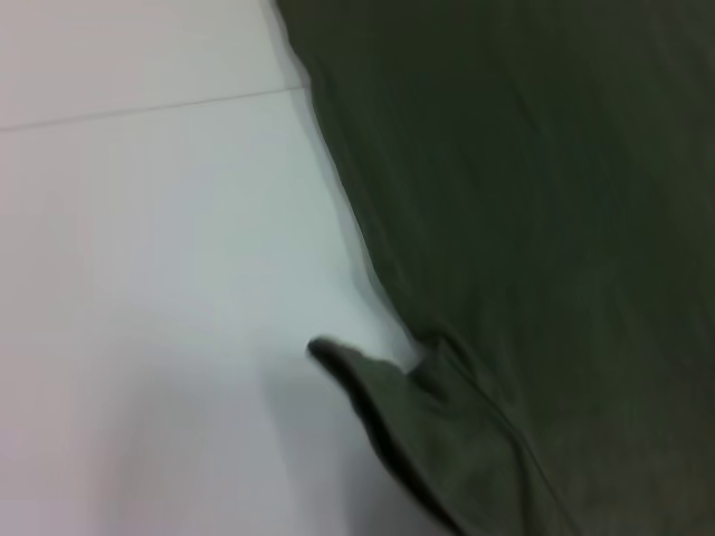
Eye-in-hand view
Estimate how far from the lens the surface at <603, 395> is. [mm] Leave out the unit.
324
Give me the range from the camera to the surface at <472, 495>. [mm] Leave out the unit.
296
Tell me how far into the scene the surface at <121, 219> sits, measured from the camera. [mm] Leave out the unit.
324
For this photo, is the surface at <555, 54> or the surface at <223, 369> closer to the camera?
surface at <223, 369>
Please tell me the depth of the surface at <318, 74> as seen from the camera. [mm] Leave out the unit.
375
Give me the depth of the surface at <625, 173>. [mm] Leave out the unit.
379
